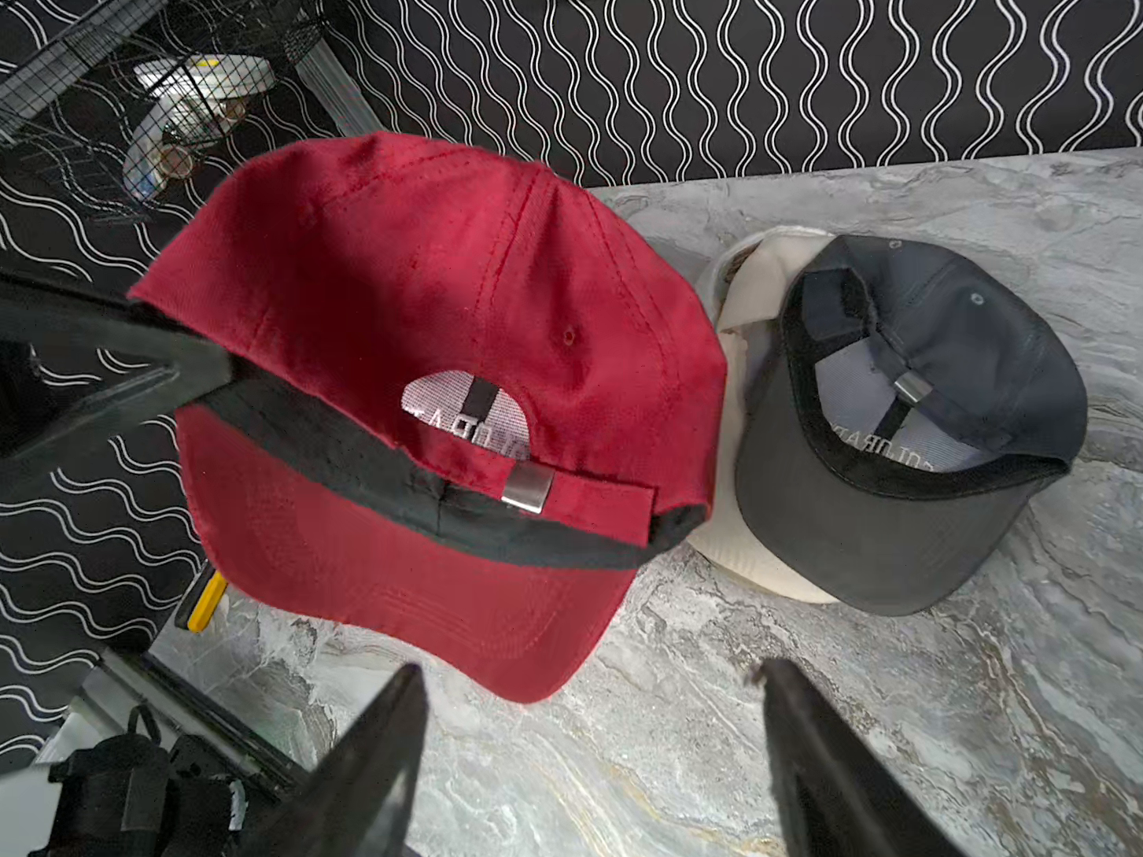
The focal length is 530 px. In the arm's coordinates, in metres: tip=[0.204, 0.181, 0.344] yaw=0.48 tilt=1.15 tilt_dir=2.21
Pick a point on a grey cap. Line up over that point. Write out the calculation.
Grey cap: pixel (932, 387)
Going straight down, the gripper lands at: (776, 791)
Gap right in the picture ≈ 0.161 m
Gap up in the picture ≈ 0.222 m
Picture right, in the arm's axes = (cos(yaw), sin(yaw)) = (cos(0.48), sin(0.48)) = (0.887, 0.462)
Picture up, in the arm's axes = (-sin(yaw), cos(yaw)) = (-0.462, 0.887)
Move = gap right × picture right + gap up × picture up = 0.161 × (0.887, 0.462) + 0.222 × (-0.462, 0.887) = (0.040, 0.271) m
Goal = tip + move = (0.204, 0.181) + (0.040, 0.271) = (0.244, 0.452) m
Distance to move = √(0.040² + 0.271²) = 0.274 m
Lined up already (within 0.02 m)? 0.274 ≥ 0.02, so no
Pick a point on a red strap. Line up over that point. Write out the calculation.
Red strap: pixel (596, 503)
Going straight down, the gripper lands at: (776, 791)
Gap right in the picture ≈ -0.033 m
Gap up in the picture ≈ 0.080 m
Picture right, in the arm's axes = (cos(yaw), sin(yaw)) = (cos(0.48), sin(0.48)) = (0.887, 0.462)
Picture up, in the arm's axes = (-sin(yaw), cos(yaw)) = (-0.462, 0.887)
Move = gap right × picture right + gap up × picture up = -0.033 × (0.887, 0.462) + 0.080 × (-0.462, 0.887) = (-0.066, 0.056) m
Goal = tip + move = (0.204, 0.181) + (-0.066, 0.056) = (0.138, 0.237) m
Distance to move = √((-0.066)² + 0.056²) = 0.087 m
Lined up already (within 0.02 m)? 0.087 ≥ 0.02, so no
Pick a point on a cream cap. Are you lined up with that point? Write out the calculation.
Cream cap: pixel (753, 278)
Going straight down, the gripper lands at: (776, 791)
Gap right in the picture ≈ 0.053 m, after correcting for the viewing angle (in raw pixels, the point is left of the landing spot)
Gap up in the picture ≈ 0.303 m
Picture right, in the arm's axes = (cos(yaw), sin(yaw)) = (cos(0.48), sin(0.48)) = (0.887, 0.462)
Picture up, in the arm's axes = (-sin(yaw), cos(yaw)) = (-0.462, 0.887)
Move = gap right × picture right + gap up × picture up = 0.053 × (0.887, 0.462) + 0.303 × (-0.462, 0.887) = (-0.093, 0.293) m
Goal = tip + move = (0.204, 0.181) + (-0.093, 0.293) = (0.111, 0.474) m
Distance to move = √((-0.093)² + 0.293²) = 0.307 m
Lined up (within 0.02 m)? 0.307 ≥ 0.02, so no
